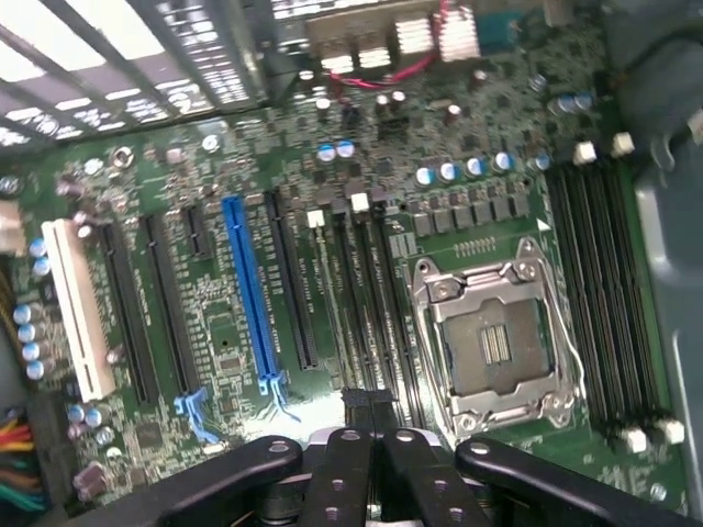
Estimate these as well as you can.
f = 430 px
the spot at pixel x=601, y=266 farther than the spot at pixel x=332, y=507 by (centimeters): 15.4
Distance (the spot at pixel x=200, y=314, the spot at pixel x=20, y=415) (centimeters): 8.8
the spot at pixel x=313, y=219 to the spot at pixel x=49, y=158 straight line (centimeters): 13.7
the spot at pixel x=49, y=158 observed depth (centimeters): 21.3
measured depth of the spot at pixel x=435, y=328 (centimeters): 22.0
